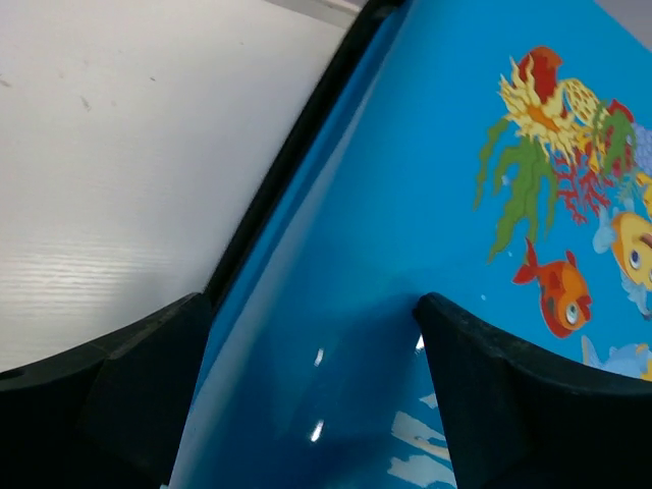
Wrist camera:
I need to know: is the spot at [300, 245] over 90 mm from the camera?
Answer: Yes.
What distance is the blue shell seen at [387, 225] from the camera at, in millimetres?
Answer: 152
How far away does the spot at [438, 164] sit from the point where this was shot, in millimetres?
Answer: 167
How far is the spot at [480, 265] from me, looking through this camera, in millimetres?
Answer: 169
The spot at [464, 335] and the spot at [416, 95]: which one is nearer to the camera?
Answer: spot at [464, 335]
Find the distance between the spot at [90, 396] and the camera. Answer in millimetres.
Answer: 76
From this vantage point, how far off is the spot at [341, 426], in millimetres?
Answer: 130
